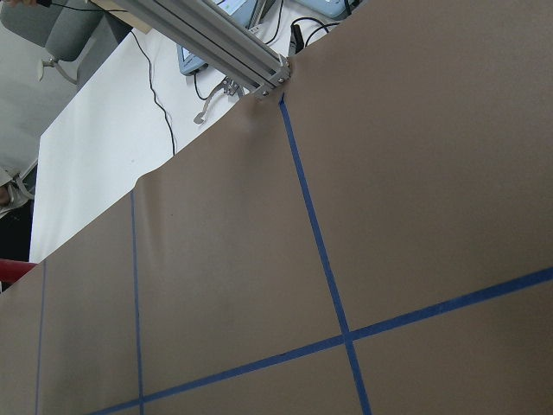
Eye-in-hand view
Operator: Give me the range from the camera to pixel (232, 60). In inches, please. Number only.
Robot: 21.4
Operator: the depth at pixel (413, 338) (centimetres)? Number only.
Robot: 39.7
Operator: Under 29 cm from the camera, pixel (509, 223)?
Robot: No
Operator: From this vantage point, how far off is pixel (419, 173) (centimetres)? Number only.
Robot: 43.2
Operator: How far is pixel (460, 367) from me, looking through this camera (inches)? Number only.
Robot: 14.3
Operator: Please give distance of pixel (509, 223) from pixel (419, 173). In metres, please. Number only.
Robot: 0.103
